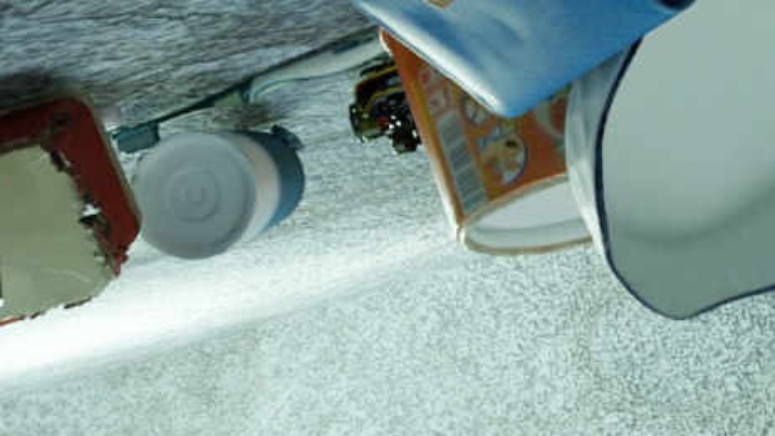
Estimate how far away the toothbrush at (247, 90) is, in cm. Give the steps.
Edges: (113, 143), (381, 42)
Real size across the view ≈ 15.0 cm
Size in pixels = √((381 - 113)² + (143 - 42)²) = 286 px
Focal length ≈ 1540 px
Depth = focal length · real size / size in pixels = 1540 · 15.0 / 286 = 80.8 cm
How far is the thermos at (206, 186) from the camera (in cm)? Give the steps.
Edges: (132, 186), (304, 186)
Real size across the view ≈ 9.5 cm
Size in pixels = 304 - 132 = 172 px
Depth = focal length · real size / size in pixels = 1540 · 9.5 / 172 = 85.1 cm
